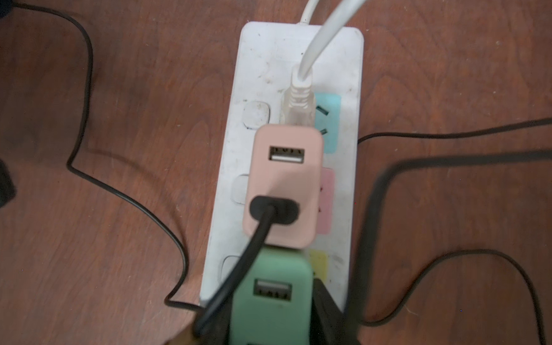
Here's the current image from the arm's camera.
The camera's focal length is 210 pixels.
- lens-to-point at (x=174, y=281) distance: 141 millimeters
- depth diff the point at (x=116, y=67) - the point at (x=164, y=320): 33 millimeters
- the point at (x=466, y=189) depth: 139 millimeters
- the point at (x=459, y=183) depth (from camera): 140 millimeters
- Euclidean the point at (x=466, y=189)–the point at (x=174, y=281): 202 millimeters
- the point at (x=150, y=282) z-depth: 142 millimeters
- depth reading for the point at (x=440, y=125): 147 millimeters
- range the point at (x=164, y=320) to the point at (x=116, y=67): 179 millimeters
